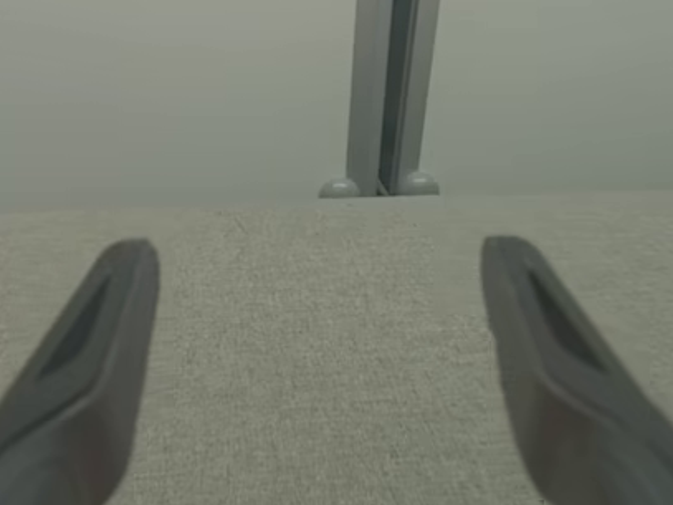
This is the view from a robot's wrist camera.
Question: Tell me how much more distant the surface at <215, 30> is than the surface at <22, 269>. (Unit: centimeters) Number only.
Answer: 28.8

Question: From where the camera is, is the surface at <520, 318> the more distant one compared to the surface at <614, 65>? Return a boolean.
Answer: false

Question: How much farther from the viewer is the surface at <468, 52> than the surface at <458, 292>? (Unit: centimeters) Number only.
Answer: 34.9

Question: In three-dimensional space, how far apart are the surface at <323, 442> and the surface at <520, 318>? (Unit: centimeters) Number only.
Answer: 18.4

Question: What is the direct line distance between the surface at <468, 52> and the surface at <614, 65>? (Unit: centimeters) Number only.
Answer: 13.5

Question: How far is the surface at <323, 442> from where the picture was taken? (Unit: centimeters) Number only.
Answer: 26.5

